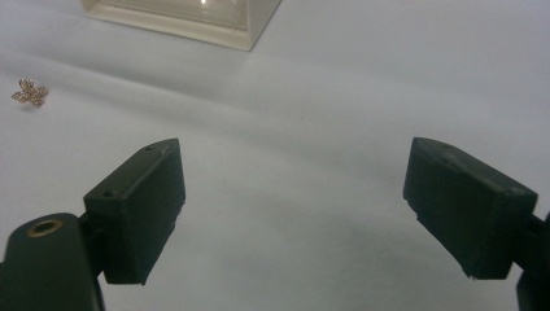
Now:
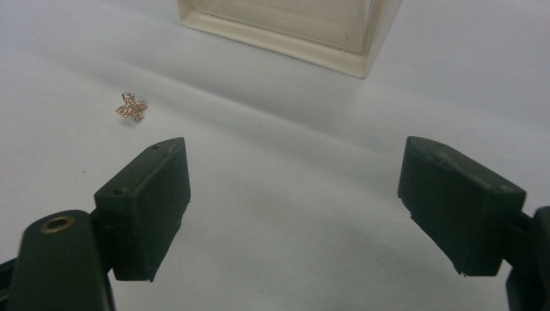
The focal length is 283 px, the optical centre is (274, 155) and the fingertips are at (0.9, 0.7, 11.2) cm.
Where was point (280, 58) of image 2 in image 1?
[177, 40]
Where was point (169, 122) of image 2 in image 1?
[71, 106]
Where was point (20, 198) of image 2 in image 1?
out of view
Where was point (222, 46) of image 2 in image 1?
[124, 33]
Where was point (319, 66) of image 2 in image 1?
[211, 44]
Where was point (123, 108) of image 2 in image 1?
[20, 93]
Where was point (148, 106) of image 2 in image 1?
[49, 92]
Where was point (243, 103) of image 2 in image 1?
[140, 82]
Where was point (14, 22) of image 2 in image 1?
out of view
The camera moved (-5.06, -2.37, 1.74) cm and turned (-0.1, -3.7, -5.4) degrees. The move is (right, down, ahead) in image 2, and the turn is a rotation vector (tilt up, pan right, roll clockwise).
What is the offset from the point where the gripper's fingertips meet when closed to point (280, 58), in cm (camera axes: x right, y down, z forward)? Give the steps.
In image 1: (177, 40)
Lens distortion: small
Without the rotation = (177, 40) rotated by (0.1, 3.7, 5.4) degrees = (208, 34)
Parallax in x = 208 − 280 = -72 px
Pixels from centre = 208 − 274 = -66 px
Depth = (focal length × move right − pixels from centre × move ahead) / parallax = (283 × (-5.06) − (-66) × 1.74) / (-72) = (-1431.98 − (-114.84)) / (-72) = -1317.14 / (-72) = 18.3 cm
Right of the camera = (x − centre x) × depth / focal length = (280 − 274) × 18.3 / 283 = 0.4 cm
Down from the camera = (y − centre y) × depth / focal length = (58 − 155) × 18.3 / 283 = -6.3 cm
Offset = (right, down, depth) − fingertips = (0.4, -6.3, 18.3) − (0.9, 0.7, 11.2) = (-0.5, -7.0, 7.1) cm
If I closed now, would that point be between the fingertips? no
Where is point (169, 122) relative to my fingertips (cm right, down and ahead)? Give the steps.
In image 1: (71, 106)
Lens distortion: small
Without the rotation = (71, 106) rotated by (0.1, 3.7, 5.4) degrees = (103, 90)
Parallax in x = 103 − 169 = -66 px
Pixels from centre = 103 − 274 = -171 px
Depth = (focal length × move right − pixels from centre × move ahead) / parallax = (283 × (-5.06) − (-171) × 1.74) / (-66) = (-1431.98 − (-297.54)) / (-66) = -1134.44 / (-66) = 17.2 cm
Right of the camera = (x − centre x) × depth / focal length = (169 − 274) × 17.2 / 283 = -6.4 cm
Down from the camera = (y − centre y) × depth / focal length = (122 − 155) × 17.2 / 283 = -2.0 cm
Offset = (right, down, depth) − fingertips = (-6.4, -2.0, 17.2) − (0.9, 0.7, 11.2) = (-7.3, -2.7, 6.0) cm
If I closed now, would that point be between the fingertips? no
